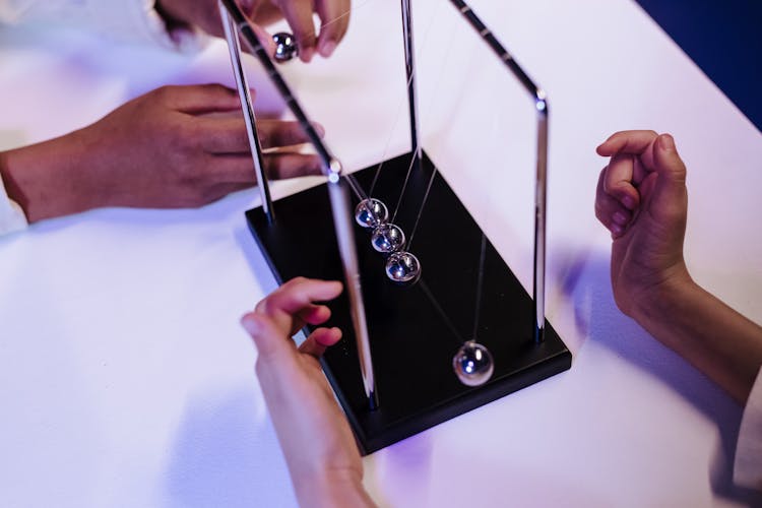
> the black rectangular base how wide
Something like 0.140 m.
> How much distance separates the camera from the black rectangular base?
It's about 0.708 m away.
